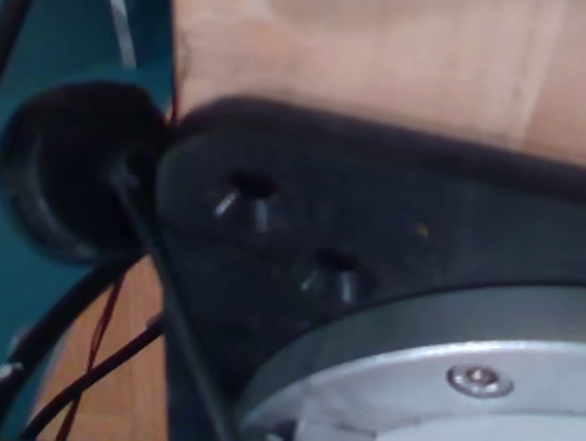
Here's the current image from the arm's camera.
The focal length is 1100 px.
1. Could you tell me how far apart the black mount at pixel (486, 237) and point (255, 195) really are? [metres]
0.030 m
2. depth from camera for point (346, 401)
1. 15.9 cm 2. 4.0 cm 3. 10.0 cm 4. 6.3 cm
1. 15.9 cm
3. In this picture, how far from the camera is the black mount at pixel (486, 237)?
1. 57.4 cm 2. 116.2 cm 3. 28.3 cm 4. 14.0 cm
4. 14.0 cm
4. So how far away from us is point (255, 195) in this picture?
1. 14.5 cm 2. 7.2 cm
1. 14.5 cm
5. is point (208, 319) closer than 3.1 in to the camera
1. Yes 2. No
2. No
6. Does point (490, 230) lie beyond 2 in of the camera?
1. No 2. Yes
2. Yes
